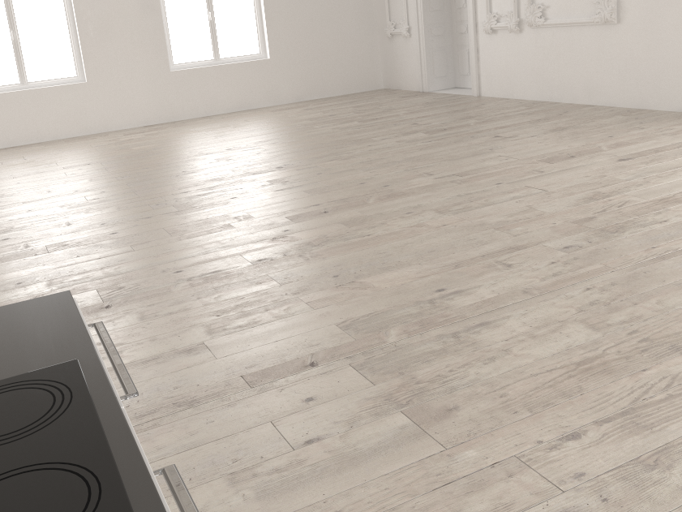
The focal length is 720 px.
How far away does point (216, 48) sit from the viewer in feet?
39.0

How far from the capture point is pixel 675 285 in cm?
355

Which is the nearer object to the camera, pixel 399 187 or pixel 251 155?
pixel 399 187

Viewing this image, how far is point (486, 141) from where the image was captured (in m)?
7.44

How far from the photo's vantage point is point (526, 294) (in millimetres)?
3598

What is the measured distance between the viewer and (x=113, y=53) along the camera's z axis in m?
11.0

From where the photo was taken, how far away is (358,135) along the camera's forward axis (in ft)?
28.2

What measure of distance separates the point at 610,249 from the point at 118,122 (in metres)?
9.11

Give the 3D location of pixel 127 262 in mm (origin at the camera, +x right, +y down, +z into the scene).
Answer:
(-1401, 42, 4682)

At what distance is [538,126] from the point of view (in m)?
7.96

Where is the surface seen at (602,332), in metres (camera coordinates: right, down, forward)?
(1.11, 0.32, 3.15)

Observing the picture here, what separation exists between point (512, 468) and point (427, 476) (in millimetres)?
264

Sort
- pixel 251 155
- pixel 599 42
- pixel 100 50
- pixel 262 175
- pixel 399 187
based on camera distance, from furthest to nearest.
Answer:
pixel 100 50 > pixel 599 42 > pixel 251 155 > pixel 262 175 > pixel 399 187

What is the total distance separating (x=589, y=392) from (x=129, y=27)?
1022 cm

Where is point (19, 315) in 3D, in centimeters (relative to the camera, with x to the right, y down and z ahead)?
(-68, 12, 150)

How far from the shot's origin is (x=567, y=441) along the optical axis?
8.00 feet

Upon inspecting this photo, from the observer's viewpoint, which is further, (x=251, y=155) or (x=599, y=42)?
(x=599, y=42)

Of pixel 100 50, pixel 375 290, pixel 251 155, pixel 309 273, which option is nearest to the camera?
pixel 375 290

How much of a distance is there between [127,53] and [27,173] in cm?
362

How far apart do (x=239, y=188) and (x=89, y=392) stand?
540 cm

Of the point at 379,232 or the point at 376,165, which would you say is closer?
the point at 379,232

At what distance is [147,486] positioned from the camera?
91cm

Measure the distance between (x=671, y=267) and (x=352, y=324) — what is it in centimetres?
169
